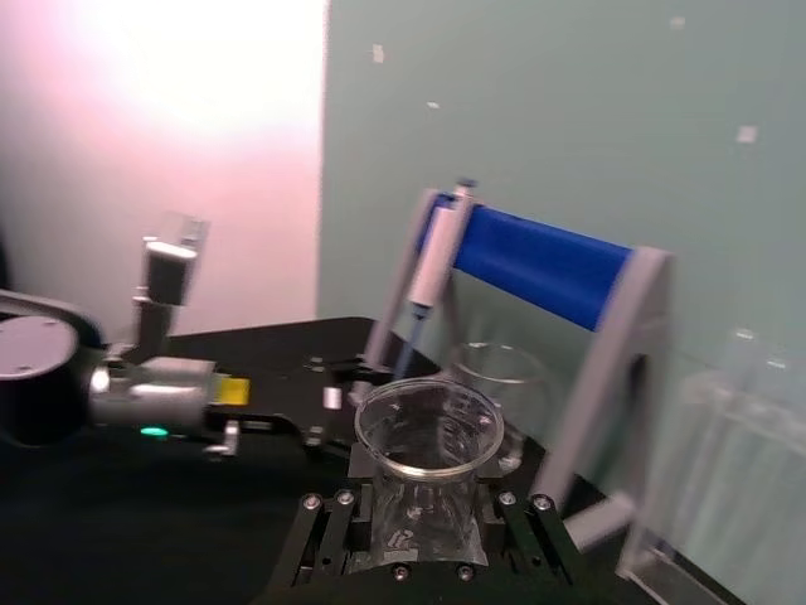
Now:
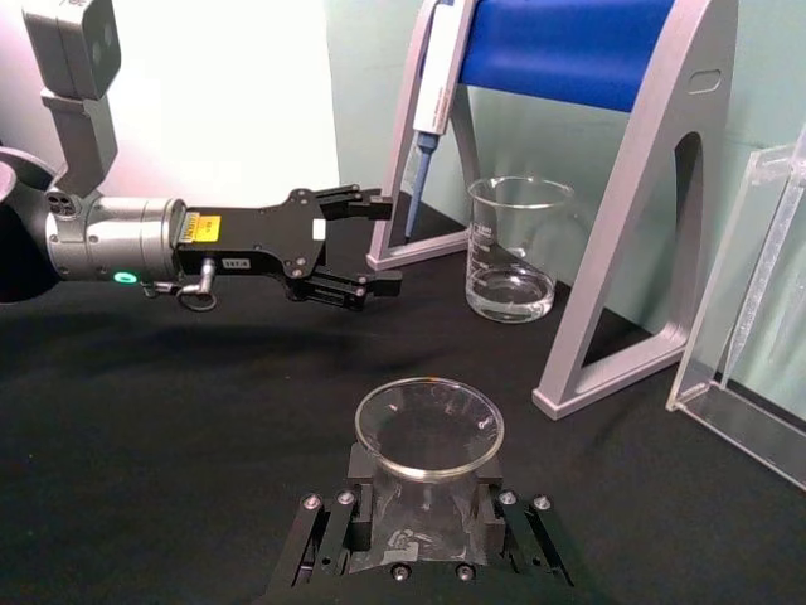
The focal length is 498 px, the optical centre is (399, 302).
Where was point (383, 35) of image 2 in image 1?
[377, 190]
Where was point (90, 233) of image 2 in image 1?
[132, 393]
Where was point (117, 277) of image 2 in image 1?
[145, 431]
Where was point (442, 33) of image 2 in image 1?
[441, 228]
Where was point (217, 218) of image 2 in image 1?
[245, 382]
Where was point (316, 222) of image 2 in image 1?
[328, 390]
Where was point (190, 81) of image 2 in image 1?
[193, 202]
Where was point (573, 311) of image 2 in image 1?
[544, 487]
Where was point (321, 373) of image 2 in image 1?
hidden
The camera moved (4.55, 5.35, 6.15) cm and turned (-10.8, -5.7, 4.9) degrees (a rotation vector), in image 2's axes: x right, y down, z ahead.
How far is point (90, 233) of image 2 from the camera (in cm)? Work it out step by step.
Same point in image 1: (132, 393)
Lens distortion: small
Corrected for the turn = (132, 393) rotated by (10.8, 5.7, -4.9) degrees = (201, 315)
Parallax in x = 201 - 90 = 111 px
Pixels from centre = 201 - 399 = -198 px
Depth = (focal length * move right - pixels from centre * move ahead) / parallax = (498 * 4.55 - (-198) * 6.15) / 111 = (2265.9 - (-1217.7)) / 111 = 3483.6 / 111 = 31.4 cm
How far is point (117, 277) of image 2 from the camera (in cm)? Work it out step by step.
Same point in image 1: (145, 431)
Lens distortion: small
Corrected for the turn = (145, 431) rotated by (10.8, 5.7, -4.9) degrees = (219, 349)
Parallax in x = 219 - 117 = 102 px
Pixels from centre = 219 - 399 = -180 px
Depth = (focal length * move right - pixels from centre * move ahead) / parallax = (498 * 4.55 - (-180) * 6.15) / 102 = (2265.9 - (-1107)) / 102 = 3372.9 / 102 = 33.1 cm
